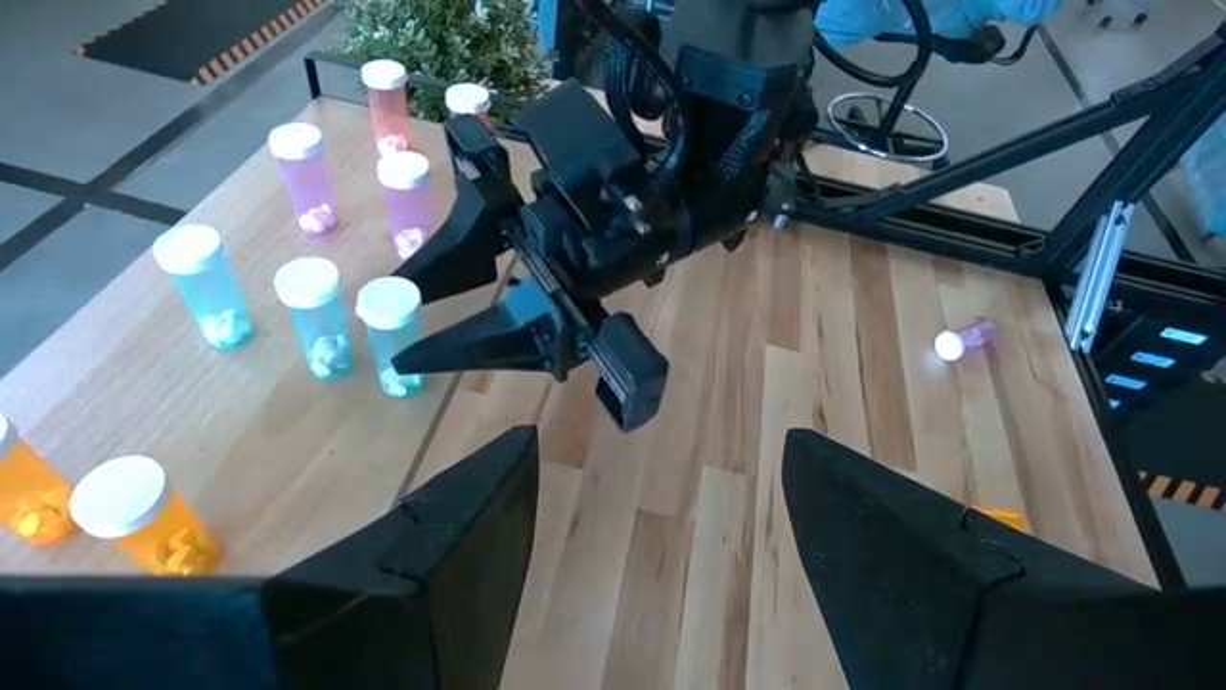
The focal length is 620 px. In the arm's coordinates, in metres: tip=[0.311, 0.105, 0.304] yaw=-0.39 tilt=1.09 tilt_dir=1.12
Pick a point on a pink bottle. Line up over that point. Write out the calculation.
Pink bottle: pixel (295, 140)
Spot straight below the gripper: below the picture
Error right in the picture ≈ -0.178 m
Error up in the picture ≈ 0.256 m
Picture right, in the arm's axes = (cos(yaw), sin(yaw)) = (cos(-0.39), sin(-0.39)) = (0.925, -0.380)
Picture up, in the arm's axes = (-sin(yaw), cos(yaw)) = (0.380, 0.925)
Move = error right × picture right + error up × picture up = -0.178 × (0.925, -0.380) + 0.256 × (0.380, 0.925) = (-0.067, 0.304) m
Target = tip + move = (0.311, 0.105) + (-0.067, 0.304) = (0.244, 0.409) m
Distance to move = √((-0.067)² + 0.304²) = 0.311 m
Already lined up (within 0.02 m)? 0.311 ≥ 0.02, so no
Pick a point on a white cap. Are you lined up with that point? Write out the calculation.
White cap: pixel (121, 495)
Spot straight below the gripper: below the picture
Error right in the picture ≈ -0.162 m
Error up in the picture ≈ 0.041 m
Picture right, in the arm's axes = (cos(yaw), sin(yaw)) = (cos(-0.39), sin(-0.39)) = (0.925, -0.380)
Picture up, in the arm's axes = (-sin(yaw), cos(yaw)) = (0.380, 0.925)
Move = error right × picture right + error up × picture up = -0.162 × (0.925, -0.380) + 0.041 × (0.380, 0.925) = (-0.134, 0.099) m
Target = tip + move = (0.311, 0.105) + (-0.134, 0.099) = (0.177, 0.204) m
Distance to move = √((-0.134)² + 0.099²) = 0.167 m
Lined up (within 0.02 m)? 0.167 ≥ 0.02, so no
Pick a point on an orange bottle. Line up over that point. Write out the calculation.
Orange bottle: pixel (35, 489)
Spot straight below the gripper: below the picture
Error right in the picture ≈ -0.216 m
Error up in the picture ≈ 0.058 m
Picture right, in the arm's axes = (cos(yaw), sin(yaw)) = (cos(-0.39), sin(-0.39)) = (0.925, -0.380)
Picture up, in the arm's axes = (-sin(yaw), cos(yaw)) = (0.380, 0.925)
Move = error right × picture right + error up × picture up = -0.216 × (0.925, -0.380) + 0.058 × (0.380, 0.925) = (-0.178, 0.136) m
Target = tip + move = (0.311, 0.105) + (-0.178, 0.136) = (0.133, 0.241) m
Distance to move = √((-0.178)² + 0.136²) = 0.224 m
Already lined up (within 0.02 m)? 0.224 ≥ 0.02, so no
